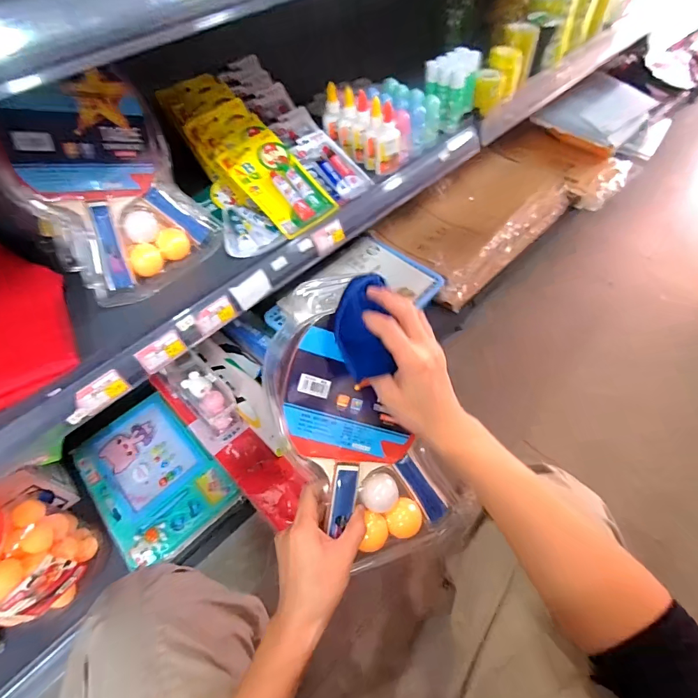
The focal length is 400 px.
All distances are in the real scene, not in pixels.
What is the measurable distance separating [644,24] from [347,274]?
166.5cm

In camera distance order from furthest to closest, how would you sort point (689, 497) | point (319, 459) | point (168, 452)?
point (689, 497), point (168, 452), point (319, 459)

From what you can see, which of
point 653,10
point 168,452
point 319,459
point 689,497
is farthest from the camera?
point 653,10

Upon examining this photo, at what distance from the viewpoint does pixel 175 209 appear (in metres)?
0.516

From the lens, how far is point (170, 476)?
745 millimetres

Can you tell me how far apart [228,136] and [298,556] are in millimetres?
594

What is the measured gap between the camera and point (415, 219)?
115.6cm

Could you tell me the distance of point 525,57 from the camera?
73.9cm

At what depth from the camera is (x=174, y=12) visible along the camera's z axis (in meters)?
0.448

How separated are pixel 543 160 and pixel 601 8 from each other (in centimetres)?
40.4

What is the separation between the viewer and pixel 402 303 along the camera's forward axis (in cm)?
37.9

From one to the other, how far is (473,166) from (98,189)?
3.553ft

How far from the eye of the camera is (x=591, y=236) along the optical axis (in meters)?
1.222

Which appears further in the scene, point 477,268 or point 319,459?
point 477,268

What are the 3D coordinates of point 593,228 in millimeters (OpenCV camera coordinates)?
(751, -370, 1217)

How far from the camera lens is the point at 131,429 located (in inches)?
31.86

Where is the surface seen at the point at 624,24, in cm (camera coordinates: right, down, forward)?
(105.9, -124.8, 152.1)

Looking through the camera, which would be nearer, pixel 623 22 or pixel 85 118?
pixel 85 118

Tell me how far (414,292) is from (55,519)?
76.7 cm

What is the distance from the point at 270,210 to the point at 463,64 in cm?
42.7

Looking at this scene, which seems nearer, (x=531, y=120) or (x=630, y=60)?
(x=531, y=120)

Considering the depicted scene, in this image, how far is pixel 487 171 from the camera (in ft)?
3.954

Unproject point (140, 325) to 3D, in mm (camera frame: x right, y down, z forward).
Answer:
(-264, -30, 500)
